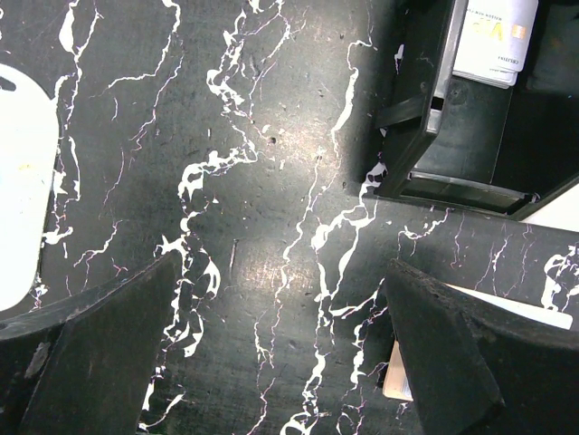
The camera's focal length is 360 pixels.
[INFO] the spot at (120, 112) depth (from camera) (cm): 24.6
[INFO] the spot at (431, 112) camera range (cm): 19.6
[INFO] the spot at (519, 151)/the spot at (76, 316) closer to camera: spot at (76, 316)
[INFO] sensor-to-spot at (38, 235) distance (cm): 24.6
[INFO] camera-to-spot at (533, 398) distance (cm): 6.1
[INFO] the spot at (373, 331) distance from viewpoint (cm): 29.5
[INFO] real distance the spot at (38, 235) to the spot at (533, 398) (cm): 28.5
